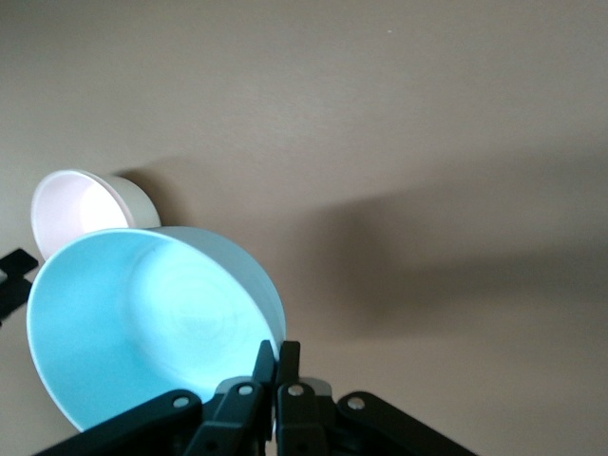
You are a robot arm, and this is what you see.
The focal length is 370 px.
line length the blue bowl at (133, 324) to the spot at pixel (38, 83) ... 32.6cm
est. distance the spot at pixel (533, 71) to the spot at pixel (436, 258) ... 14.4cm
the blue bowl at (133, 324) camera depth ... 19.3cm
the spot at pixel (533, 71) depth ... 24.1cm
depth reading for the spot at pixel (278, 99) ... 29.9cm
